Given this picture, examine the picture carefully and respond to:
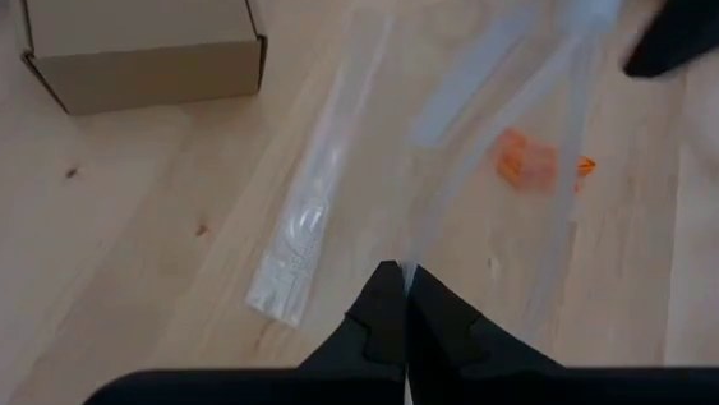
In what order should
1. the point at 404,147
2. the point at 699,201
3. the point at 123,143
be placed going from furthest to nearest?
1. the point at 699,201
2. the point at 404,147
3. the point at 123,143

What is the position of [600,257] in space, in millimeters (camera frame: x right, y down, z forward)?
(172, 39, 290)

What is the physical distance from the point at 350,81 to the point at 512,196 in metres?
0.136

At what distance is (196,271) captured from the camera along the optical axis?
21.3cm

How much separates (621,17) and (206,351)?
440 mm

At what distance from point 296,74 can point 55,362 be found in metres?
0.199

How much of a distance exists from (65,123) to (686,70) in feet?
1.644

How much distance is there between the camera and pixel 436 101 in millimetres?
291

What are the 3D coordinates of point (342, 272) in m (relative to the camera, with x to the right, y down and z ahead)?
(-0.009, 0.040, 0.234)

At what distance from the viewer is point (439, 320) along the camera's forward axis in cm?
7.1

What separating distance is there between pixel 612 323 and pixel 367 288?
26.3 cm

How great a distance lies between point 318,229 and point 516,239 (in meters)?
0.134

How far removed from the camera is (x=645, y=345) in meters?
0.278

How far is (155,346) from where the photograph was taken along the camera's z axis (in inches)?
7.75

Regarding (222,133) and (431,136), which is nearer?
(222,133)

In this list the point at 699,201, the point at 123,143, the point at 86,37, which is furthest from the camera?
the point at 699,201

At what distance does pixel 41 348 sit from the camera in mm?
184

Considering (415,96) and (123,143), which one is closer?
(123,143)

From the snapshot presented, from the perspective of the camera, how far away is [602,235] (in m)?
0.297

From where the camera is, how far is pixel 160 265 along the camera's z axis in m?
0.209

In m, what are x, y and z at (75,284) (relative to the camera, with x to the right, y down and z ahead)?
(-0.135, 0.039, 0.196)

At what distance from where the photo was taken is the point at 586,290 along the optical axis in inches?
10.97

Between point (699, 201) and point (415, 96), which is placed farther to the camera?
point (699, 201)
